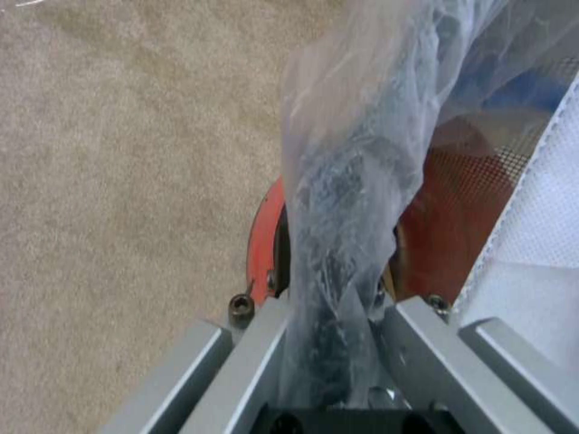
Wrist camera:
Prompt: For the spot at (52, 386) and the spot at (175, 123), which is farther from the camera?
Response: The spot at (175, 123).

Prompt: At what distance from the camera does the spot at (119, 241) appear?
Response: About 414 millimeters.

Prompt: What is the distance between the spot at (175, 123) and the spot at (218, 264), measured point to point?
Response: About 194 millimeters.

